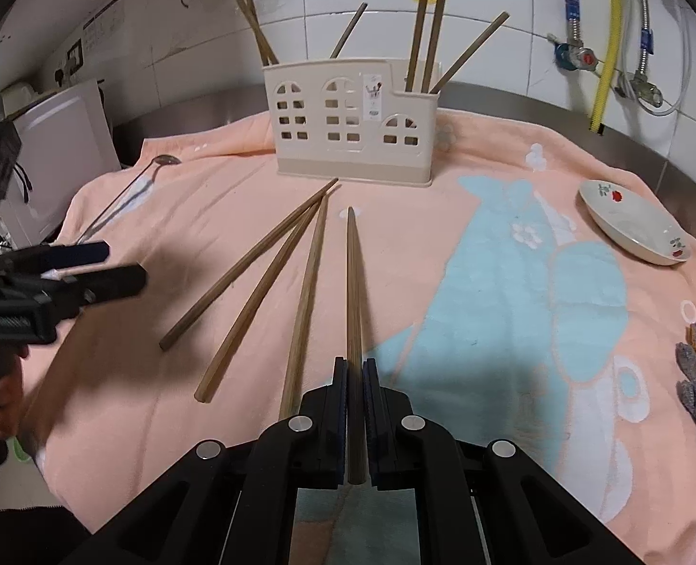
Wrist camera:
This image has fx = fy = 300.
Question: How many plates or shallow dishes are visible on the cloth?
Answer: There is one dish on the cloth.

Question: Where along the depth axis is the point at (476, 411), counting from the camera, in cm? Number only.
Answer: 13

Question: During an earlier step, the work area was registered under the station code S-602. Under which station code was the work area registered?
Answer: The work area was registered under station code S-602.

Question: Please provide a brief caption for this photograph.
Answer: Gripper holding a wooden chopstick

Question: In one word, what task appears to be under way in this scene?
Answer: Tidying

